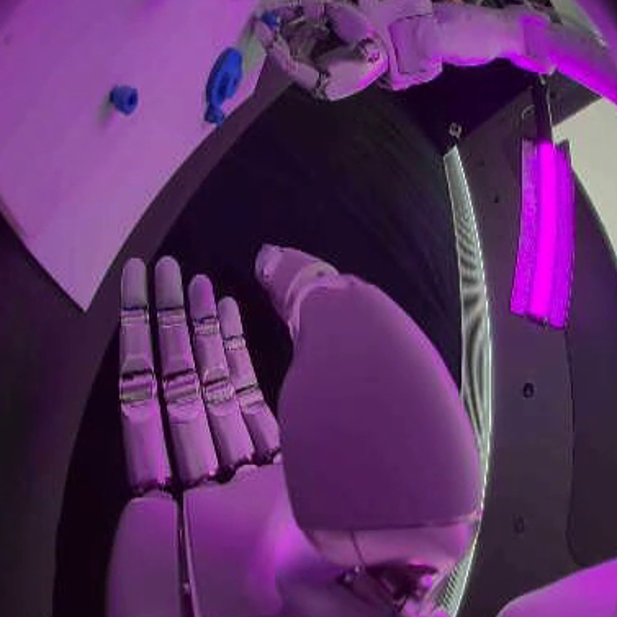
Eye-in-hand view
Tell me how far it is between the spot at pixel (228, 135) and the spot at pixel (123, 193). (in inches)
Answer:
11.1 in.
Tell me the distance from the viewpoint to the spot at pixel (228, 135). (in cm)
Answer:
35.7 cm.
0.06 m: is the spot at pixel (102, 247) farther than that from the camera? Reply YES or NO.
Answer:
YES.
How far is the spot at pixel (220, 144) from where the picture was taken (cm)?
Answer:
34.6 cm.
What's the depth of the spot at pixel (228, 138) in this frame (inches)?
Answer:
14.4 in.
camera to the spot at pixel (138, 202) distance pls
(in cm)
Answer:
17.4 cm.
